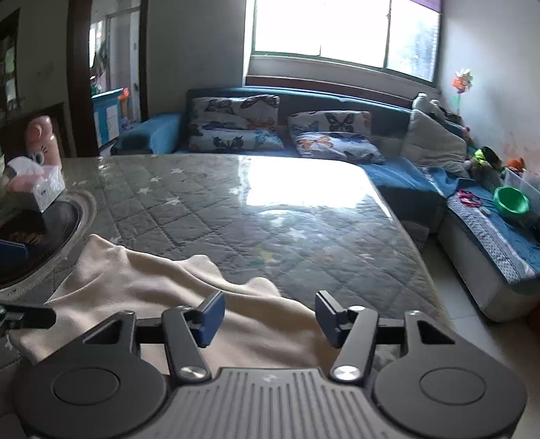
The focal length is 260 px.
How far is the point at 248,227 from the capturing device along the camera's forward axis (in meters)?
0.339

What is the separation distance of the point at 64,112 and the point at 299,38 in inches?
93.92

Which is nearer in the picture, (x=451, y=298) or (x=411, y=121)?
(x=451, y=298)

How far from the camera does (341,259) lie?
29.5 centimetres

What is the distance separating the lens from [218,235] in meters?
0.319

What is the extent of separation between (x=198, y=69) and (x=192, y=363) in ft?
6.856

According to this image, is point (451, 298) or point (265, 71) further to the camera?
point (265, 71)

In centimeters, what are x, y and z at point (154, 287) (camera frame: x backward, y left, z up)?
(-20.8, 10.1, -5.8)

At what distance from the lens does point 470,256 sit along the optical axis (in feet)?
3.609

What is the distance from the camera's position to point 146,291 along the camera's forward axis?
20.4 cm

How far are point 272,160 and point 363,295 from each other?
37.2cm

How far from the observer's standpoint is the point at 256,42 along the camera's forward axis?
2.213 metres

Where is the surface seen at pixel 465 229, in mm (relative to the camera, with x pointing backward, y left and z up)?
(-1150, -1066, -39)

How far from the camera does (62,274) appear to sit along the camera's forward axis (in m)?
0.235

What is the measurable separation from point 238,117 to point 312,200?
1432mm

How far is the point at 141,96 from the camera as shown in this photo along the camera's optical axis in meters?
1.794

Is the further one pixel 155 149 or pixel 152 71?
pixel 152 71

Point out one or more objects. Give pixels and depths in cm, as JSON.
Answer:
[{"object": "garment", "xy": [156, 288], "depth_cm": 20.6}]
